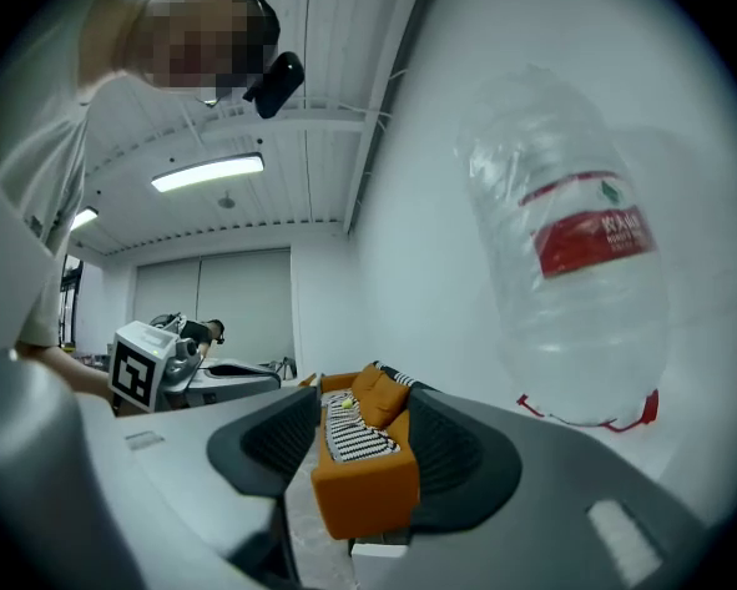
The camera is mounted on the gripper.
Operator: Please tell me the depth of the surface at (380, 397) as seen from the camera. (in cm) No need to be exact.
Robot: approximately 121 cm
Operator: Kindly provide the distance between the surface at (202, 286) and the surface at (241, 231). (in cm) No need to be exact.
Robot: approximately 119 cm
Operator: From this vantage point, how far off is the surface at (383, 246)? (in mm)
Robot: approximately 1710 mm
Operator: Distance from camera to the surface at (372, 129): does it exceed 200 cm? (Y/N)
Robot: N
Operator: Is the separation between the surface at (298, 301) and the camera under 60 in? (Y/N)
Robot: N
